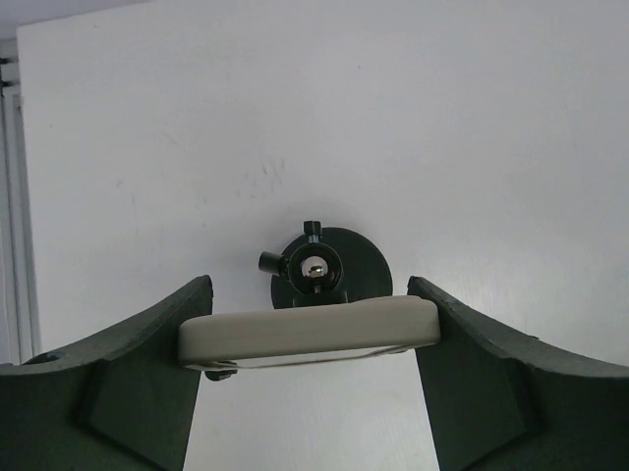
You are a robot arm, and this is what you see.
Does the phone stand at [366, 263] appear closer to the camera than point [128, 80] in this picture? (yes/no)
yes
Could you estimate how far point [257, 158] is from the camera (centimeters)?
approximately 41 cm
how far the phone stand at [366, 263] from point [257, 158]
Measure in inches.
approximately 7 in
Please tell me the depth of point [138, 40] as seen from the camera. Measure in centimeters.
approximately 44 cm
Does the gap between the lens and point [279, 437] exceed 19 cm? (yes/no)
yes
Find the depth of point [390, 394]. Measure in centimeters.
approximately 38 cm
